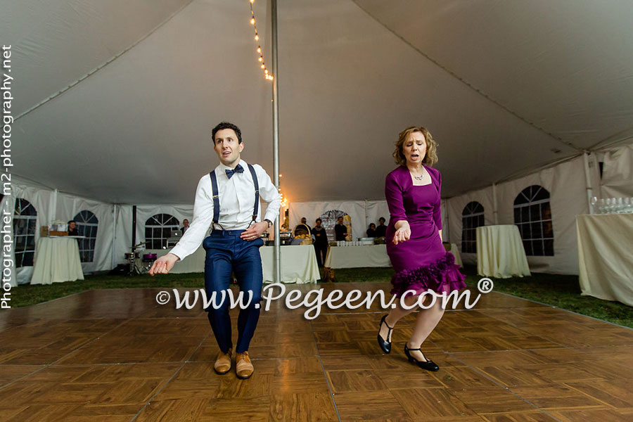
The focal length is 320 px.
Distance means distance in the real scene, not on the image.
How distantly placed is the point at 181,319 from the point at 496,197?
7.63 m

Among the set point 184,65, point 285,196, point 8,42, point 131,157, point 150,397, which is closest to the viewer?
point 150,397

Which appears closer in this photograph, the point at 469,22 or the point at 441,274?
the point at 441,274

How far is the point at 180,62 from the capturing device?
5227 millimetres

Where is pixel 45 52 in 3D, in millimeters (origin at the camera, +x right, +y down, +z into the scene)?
(-3484, -2038, 4141)

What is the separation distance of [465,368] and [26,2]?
17.2 feet

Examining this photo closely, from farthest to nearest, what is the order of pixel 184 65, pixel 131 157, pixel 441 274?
pixel 131 157 > pixel 184 65 > pixel 441 274

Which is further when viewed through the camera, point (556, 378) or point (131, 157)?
point (131, 157)

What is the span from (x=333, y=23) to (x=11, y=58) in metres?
4.28

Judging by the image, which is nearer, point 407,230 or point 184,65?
point 407,230

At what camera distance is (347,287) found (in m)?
5.05

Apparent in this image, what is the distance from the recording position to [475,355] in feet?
6.29

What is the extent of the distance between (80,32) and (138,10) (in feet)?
2.59

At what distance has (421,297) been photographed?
1.71 meters

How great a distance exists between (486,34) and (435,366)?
416 cm

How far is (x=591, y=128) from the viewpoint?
481 cm

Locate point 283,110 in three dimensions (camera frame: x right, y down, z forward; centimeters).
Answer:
(-65, -199, 636)

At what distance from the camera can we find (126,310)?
11.5ft

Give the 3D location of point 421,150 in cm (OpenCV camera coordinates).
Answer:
(59, -34, 181)

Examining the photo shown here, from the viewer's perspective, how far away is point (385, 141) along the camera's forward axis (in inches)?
275

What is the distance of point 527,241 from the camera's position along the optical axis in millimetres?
7180

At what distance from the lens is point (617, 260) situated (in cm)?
350

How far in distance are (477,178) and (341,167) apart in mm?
3317
